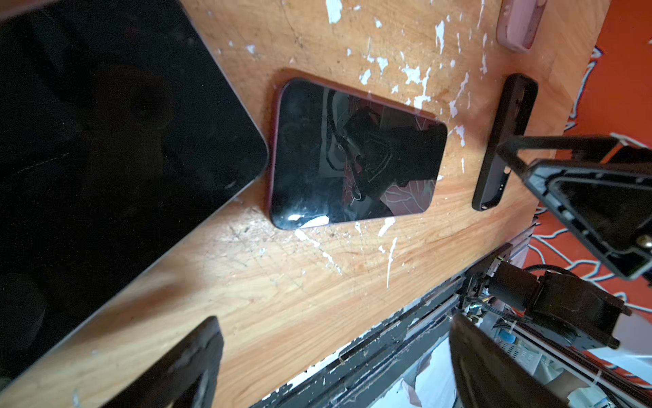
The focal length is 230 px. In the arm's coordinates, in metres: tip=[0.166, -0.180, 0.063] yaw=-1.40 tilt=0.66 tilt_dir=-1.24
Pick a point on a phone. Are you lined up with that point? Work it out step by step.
Phone: pixel (358, 148)
Spot straight below the gripper: (274, 262)
Gap right in the image ≈ 0.057 m
Gap up in the image ≈ 0.057 m
Image right, in the arm's axes = (cos(yaw), sin(yaw)) = (cos(-1.40), sin(-1.40)) = (0.170, -0.985)
Image up, in the arm's axes = (-sin(yaw), cos(yaw)) = (0.985, 0.170)
Move = gap right × image right + gap up × image up = 0.057 × (0.170, -0.985) + 0.057 × (0.985, 0.170) = (0.066, -0.046) m
Target = tip + move = (0.166, -0.180) + (0.066, -0.046) = (0.232, -0.226) m
Length of the move = √(0.066² + (-0.046)²) = 0.080 m
Lined up (within 0.02 m)? 0.080 ≥ 0.02, so no
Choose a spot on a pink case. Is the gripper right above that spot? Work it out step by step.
Pink case: pixel (521, 20)
Spot straight below the gripper: (274, 262)
Gap right in the image ≈ 0.277 m
Gap up in the image ≈ 0.153 m
Image right, in the arm's axes = (cos(yaw), sin(yaw)) = (cos(-1.40), sin(-1.40)) = (0.170, -0.985)
Image up, in the arm's axes = (-sin(yaw), cos(yaw)) = (0.985, 0.170)
Move = gap right × image right + gap up × image up = 0.277 × (0.170, -0.985) + 0.153 × (0.985, 0.170) = (0.198, -0.247) m
Target = tip + move = (0.166, -0.180) + (0.198, -0.247) = (0.364, -0.427) m
Length of the move = √(0.198² + (-0.247)²) = 0.317 m
Lined up (within 0.02 m)? 0.317 ≥ 0.02, so no
